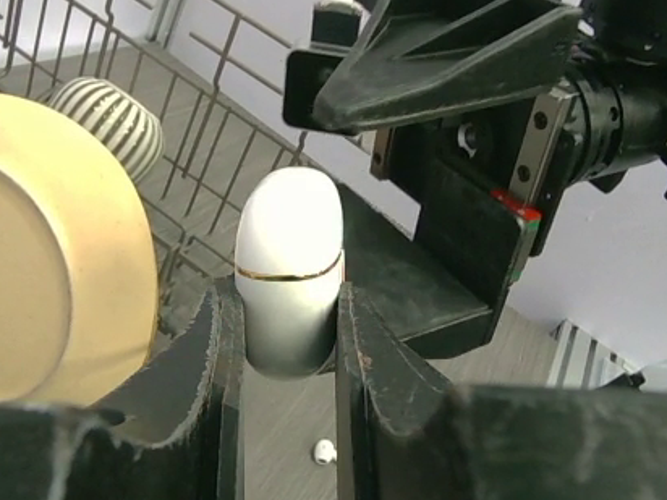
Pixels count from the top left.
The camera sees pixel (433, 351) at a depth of 22.8cm.
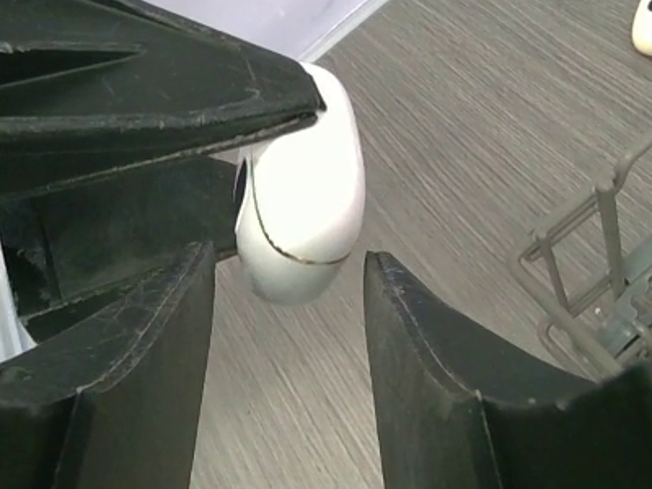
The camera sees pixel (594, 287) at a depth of 34.1cm.
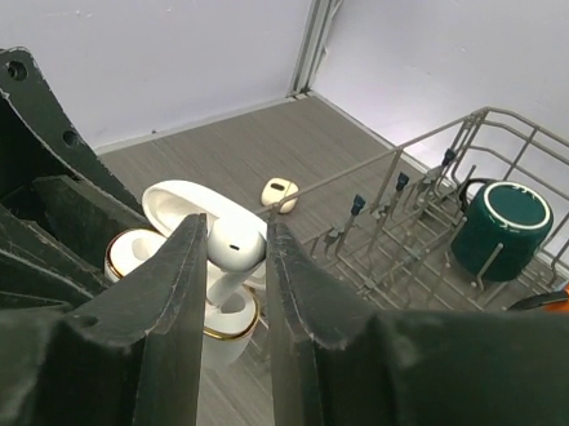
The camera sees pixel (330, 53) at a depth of 92.2cm.
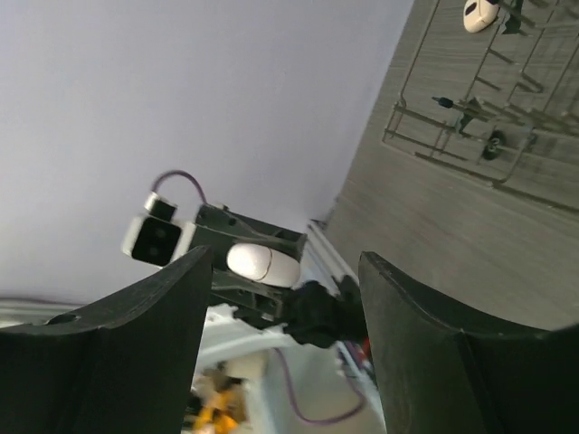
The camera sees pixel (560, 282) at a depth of 33.8cm.
